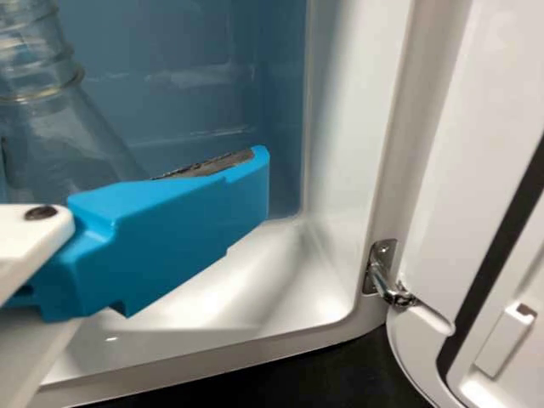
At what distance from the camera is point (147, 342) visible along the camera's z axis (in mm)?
184

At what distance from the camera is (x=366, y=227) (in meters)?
0.158

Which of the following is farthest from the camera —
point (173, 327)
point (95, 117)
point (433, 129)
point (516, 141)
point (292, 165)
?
point (292, 165)

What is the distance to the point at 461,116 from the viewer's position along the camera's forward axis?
0.369ft

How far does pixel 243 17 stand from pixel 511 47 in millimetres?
235

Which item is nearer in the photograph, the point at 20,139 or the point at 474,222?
the point at 474,222

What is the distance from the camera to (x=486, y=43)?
0.328 feet

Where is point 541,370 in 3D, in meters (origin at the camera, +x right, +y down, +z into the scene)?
(0.093, 0.056, 0.126)

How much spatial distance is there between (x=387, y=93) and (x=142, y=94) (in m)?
0.249

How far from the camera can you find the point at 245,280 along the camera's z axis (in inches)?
8.43

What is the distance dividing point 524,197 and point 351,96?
7.3cm

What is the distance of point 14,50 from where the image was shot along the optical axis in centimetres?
13.6

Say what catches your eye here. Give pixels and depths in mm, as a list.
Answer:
- metal hinge (382, 276): 165 mm

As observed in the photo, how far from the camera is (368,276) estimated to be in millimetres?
175

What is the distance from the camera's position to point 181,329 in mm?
190

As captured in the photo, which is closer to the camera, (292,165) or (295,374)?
(295,374)

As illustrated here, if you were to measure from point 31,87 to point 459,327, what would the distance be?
7.38 inches

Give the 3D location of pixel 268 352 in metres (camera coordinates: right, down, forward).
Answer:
(0.000, 0.077, 0.193)
